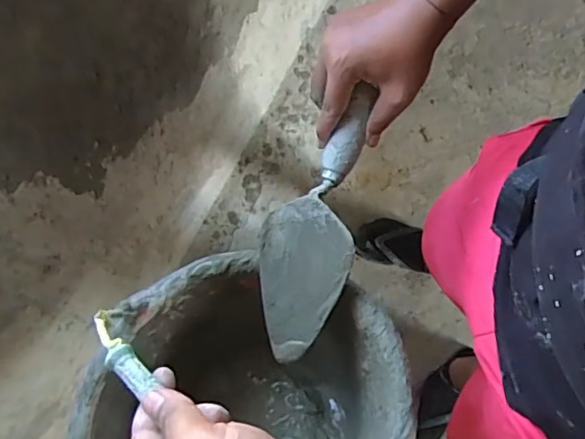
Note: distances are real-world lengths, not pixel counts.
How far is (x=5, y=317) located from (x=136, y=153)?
0.29m

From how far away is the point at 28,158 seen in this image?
641mm

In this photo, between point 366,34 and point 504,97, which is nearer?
point 366,34

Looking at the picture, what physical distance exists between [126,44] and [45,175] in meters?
0.19

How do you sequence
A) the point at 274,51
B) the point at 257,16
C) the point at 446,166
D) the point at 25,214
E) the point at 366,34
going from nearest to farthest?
the point at 366,34, the point at 25,214, the point at 257,16, the point at 274,51, the point at 446,166

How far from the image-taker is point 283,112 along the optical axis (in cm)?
137.1

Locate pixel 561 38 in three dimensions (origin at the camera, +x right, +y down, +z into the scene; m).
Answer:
(0.699, -0.471, 1.437)

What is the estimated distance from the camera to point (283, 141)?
1.36 m

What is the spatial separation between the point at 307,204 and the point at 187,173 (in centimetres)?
63.1

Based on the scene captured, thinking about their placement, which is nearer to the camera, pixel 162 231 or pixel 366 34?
pixel 366 34

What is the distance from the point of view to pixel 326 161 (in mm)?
515

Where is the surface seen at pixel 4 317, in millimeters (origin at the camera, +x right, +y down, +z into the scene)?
(-364, 125, 735)

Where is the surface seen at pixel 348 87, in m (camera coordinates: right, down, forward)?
(0.047, -0.111, 0.474)

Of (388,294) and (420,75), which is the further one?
(388,294)

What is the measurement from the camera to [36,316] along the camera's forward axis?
2.624ft

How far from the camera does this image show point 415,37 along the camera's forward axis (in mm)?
450

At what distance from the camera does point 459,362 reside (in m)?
1.18

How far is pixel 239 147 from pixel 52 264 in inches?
24.37

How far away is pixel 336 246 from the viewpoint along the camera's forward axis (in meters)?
0.50

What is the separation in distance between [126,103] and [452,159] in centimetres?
86.6

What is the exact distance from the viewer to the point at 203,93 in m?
0.98

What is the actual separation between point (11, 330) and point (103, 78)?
0.35 meters

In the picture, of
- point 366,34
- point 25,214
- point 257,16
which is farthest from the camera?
point 257,16
